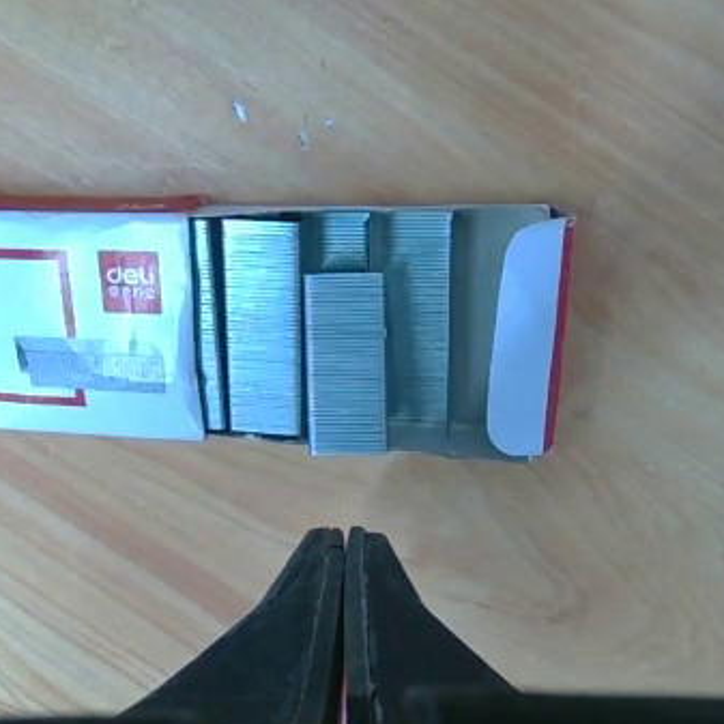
### How much does the grey staple strip at <342, 295> measure along its longest side? [centimeters] Digits only.
2.9

### How much is the width of the grey staple strip at <342, 295>? [centimeters] Digits only.
1.3

### Find the distance between the grey staple strip at <342, 295> and the camera. [centimeters] Digits only.
14.3

